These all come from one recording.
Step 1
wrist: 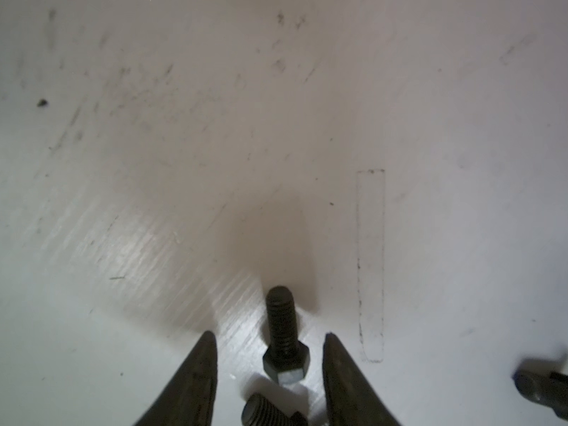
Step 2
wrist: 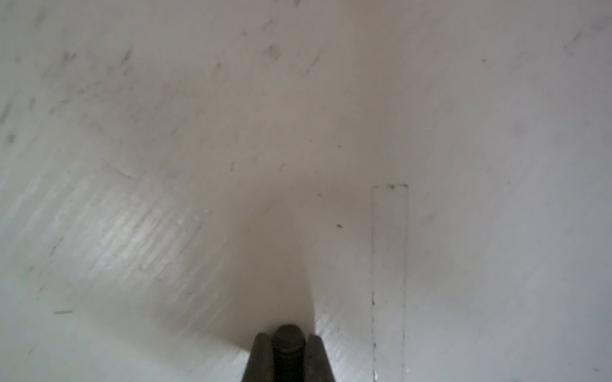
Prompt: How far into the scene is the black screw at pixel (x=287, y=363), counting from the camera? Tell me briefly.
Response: 8.8 cm from the camera.

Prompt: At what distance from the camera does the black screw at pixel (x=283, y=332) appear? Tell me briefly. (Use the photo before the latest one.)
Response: It's roughly 9.7 cm from the lens.

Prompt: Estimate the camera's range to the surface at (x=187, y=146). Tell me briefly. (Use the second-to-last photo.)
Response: 8.1 cm or so.

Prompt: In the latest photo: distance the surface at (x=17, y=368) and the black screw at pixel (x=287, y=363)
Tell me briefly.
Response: Approximately 8.3 cm.

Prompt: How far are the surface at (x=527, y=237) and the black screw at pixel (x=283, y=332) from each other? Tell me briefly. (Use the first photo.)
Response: I get 12.2 cm.

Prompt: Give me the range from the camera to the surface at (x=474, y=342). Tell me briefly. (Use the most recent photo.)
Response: Somewhere near 11.1 cm.

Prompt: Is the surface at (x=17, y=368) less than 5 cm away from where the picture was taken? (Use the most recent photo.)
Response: No.

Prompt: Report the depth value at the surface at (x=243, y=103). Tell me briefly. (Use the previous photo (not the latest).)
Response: About 8.2 cm.

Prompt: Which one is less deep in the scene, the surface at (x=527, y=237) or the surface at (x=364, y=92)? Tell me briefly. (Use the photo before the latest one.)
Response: Closer: the surface at (x=364, y=92)

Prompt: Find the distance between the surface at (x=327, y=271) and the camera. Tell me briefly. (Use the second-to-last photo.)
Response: The depth is 10.4 cm.

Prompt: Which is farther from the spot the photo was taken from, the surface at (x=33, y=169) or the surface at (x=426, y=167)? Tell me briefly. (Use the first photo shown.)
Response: Farther: the surface at (x=426, y=167)

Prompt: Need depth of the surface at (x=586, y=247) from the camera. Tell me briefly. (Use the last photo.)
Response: Approximately 10.8 cm.

